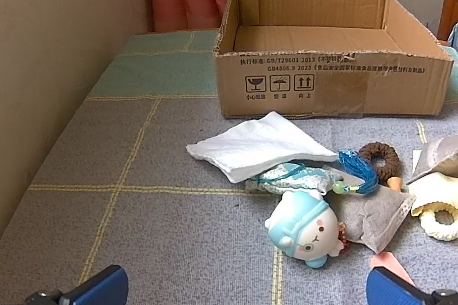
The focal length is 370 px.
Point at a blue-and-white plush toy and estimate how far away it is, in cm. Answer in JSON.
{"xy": [302, 226], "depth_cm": 23.6}
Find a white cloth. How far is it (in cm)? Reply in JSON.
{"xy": [250, 148], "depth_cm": 31.4}
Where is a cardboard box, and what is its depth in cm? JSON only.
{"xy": [294, 53], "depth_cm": 33.1}
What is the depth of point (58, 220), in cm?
30.0
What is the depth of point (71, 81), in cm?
44.0
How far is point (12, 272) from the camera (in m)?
0.257
